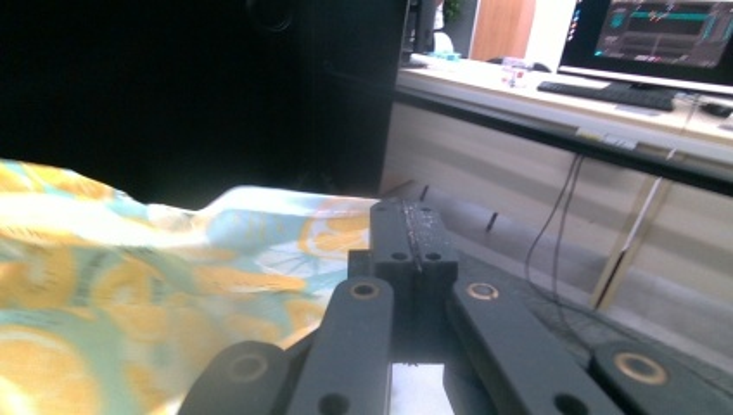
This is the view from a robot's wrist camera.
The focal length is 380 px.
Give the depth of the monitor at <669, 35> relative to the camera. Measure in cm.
Somewhere near 126.2 centimetres.
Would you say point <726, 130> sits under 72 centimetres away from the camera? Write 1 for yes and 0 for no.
0
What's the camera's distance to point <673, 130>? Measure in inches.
The camera is 44.3 inches from point <673, 130>.
